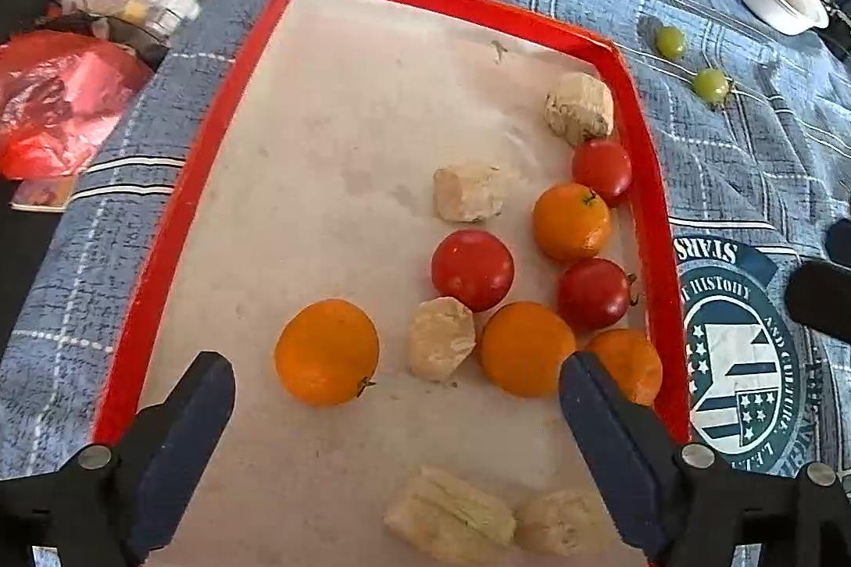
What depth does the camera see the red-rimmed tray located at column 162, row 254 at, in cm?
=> Roughly 15.8 cm.
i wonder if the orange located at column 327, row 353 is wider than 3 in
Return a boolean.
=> False
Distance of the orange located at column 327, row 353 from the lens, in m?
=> About 0.144 m from the camera.
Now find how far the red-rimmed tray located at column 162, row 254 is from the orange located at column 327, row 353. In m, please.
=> The distance is about 0.070 m.
